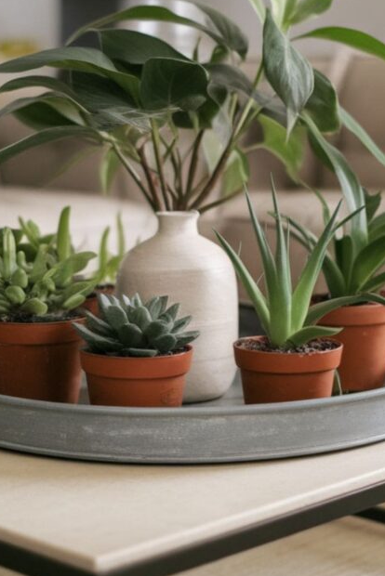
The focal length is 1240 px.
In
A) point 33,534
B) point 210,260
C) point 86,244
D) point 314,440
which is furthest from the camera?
point 86,244

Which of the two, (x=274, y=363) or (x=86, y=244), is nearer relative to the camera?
(x=274, y=363)

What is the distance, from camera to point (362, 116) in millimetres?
2737

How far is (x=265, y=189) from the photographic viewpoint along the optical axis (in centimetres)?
274

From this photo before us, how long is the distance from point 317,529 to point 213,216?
794mm

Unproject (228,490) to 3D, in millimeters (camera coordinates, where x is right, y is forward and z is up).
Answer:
(26, 926, -149)

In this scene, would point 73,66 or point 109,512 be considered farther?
point 73,66

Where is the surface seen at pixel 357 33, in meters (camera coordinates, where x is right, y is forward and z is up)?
(0.17, 1.24, 0.25)

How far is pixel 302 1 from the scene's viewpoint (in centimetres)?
128

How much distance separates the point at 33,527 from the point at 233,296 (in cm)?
44

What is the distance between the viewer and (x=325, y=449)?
40.2 inches

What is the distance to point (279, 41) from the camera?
3.70 ft

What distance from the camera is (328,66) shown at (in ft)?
9.14

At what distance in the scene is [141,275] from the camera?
119 centimetres

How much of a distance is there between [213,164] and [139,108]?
0.30 meters

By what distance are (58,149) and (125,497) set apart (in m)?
1.93

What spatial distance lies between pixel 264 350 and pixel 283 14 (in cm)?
39

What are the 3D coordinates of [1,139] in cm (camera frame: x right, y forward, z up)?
(-44, 282, 34)

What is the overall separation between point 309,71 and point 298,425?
0.34 metres

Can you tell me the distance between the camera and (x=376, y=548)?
1738 mm

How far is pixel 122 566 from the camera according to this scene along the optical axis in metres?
0.79

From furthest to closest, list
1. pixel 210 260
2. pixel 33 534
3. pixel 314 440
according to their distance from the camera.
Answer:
pixel 210 260 > pixel 314 440 > pixel 33 534
